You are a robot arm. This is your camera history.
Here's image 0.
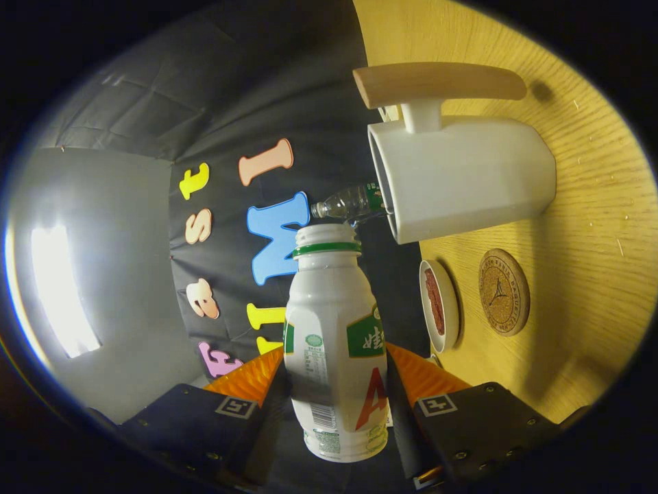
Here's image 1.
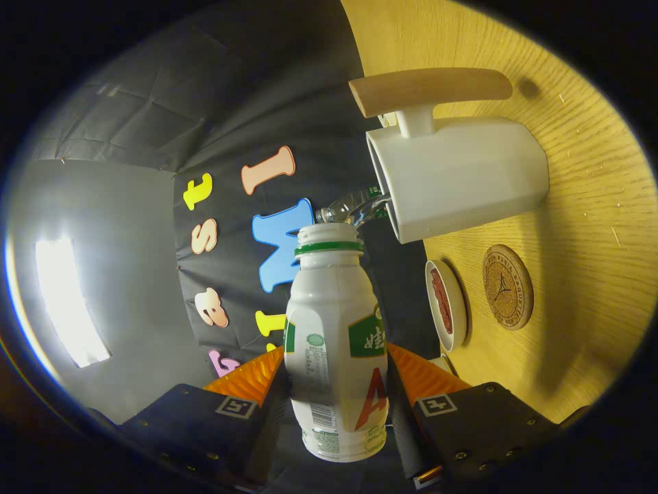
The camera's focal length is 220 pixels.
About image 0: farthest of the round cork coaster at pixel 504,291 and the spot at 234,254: the spot at 234,254
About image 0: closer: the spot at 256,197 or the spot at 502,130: the spot at 502,130
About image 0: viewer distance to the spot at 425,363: 9.6 cm
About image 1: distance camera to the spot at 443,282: 32.7 cm
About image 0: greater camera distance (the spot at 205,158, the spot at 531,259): the spot at 205,158
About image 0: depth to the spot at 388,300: 72.3 cm
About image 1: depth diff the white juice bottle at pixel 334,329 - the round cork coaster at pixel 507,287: -6.8 cm
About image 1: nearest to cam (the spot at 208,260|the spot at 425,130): the spot at 425,130
